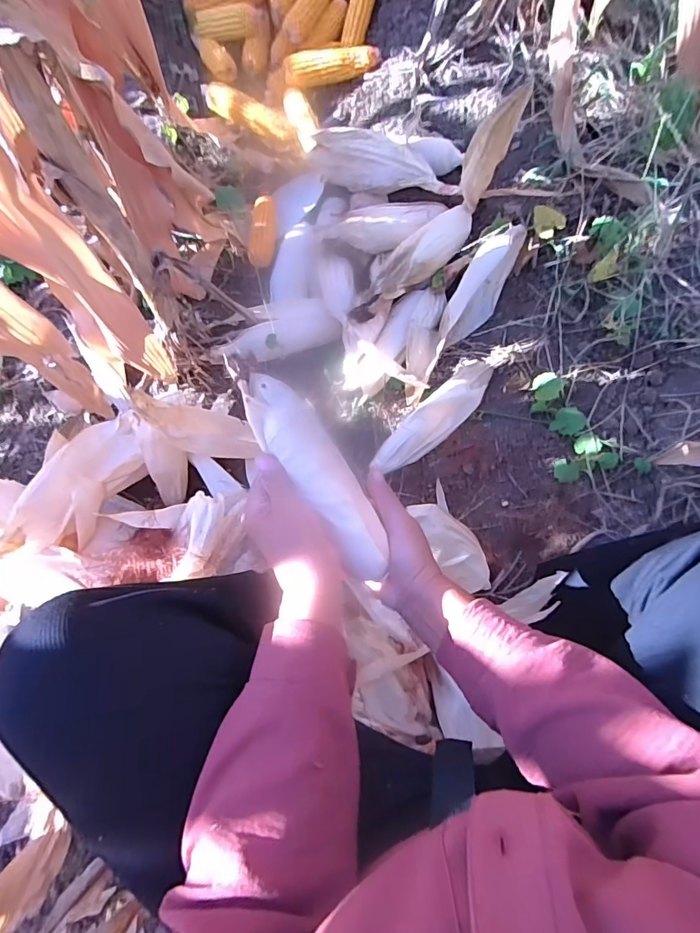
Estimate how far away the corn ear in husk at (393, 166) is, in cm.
81.0
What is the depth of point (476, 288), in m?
0.714
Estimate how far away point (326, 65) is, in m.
0.880
